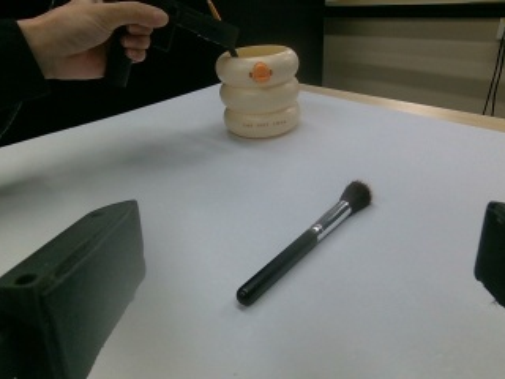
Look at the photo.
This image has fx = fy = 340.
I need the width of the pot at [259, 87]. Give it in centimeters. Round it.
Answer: approx. 10 cm
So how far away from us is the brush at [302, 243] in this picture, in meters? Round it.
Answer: approx. 0.24 m
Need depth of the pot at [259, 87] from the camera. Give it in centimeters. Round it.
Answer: approx. 40 cm
